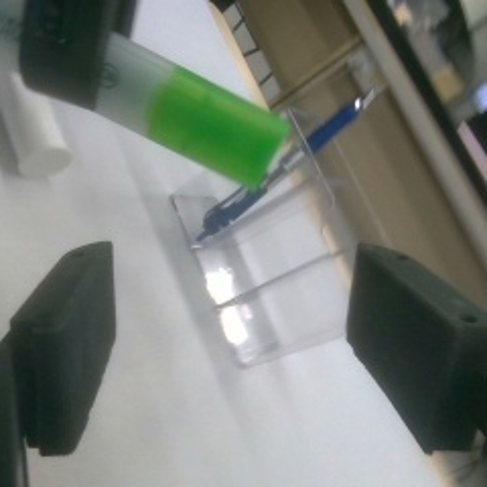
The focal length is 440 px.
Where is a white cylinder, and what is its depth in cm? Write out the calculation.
Location: (45, 157)
Edges: (4, 123), (52, 106)
Size in the image = √((52 − 4)² + (123 − 106)²) = 51 px
Physical size ≈ 2.4 cm
Depth = focal length × physical size ÷ size in the image = 440 × 2.4 ÷ 51 = 20.7 cm
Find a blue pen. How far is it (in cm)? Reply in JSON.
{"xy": [232, 207], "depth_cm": 27.2}
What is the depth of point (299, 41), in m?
1.633
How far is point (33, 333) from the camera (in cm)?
6.5
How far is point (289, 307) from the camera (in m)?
0.253
